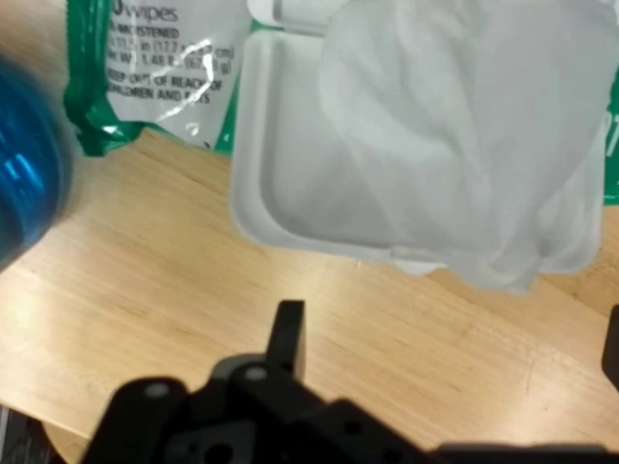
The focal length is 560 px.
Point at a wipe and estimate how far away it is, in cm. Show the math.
Pixel: (465, 75)
Edges: (344, 141), (595, 141)
Size in the image = 595 - 344 = 251 px
Physical size ~ 6.7 cm
Depth = focal length * physical size / size in the image = 560 * 6.7 / 251 = 14.9 cm
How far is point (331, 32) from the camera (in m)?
0.14
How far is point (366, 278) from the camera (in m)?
0.25
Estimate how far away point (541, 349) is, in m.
0.27
